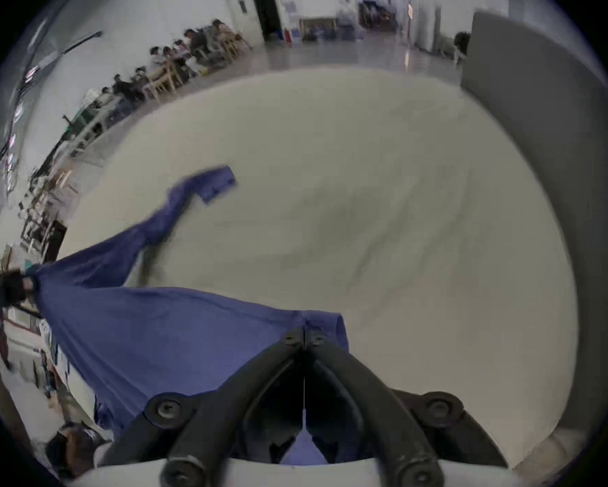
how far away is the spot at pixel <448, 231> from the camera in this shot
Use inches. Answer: 10.8
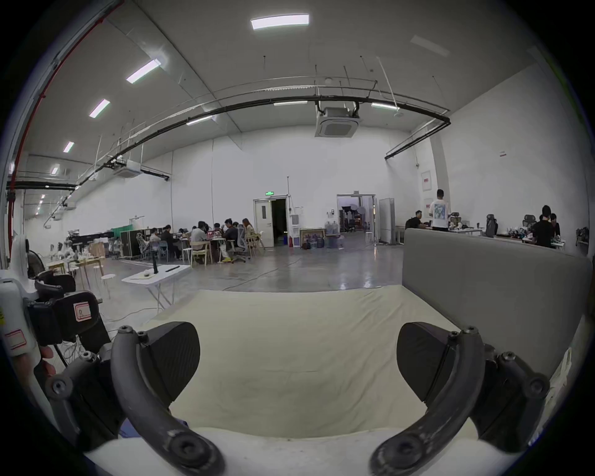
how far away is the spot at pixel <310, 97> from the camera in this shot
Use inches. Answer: 111.6
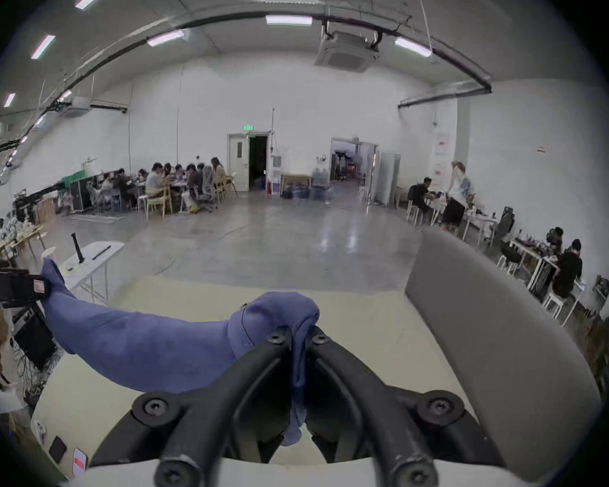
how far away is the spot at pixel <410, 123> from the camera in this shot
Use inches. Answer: 225.8
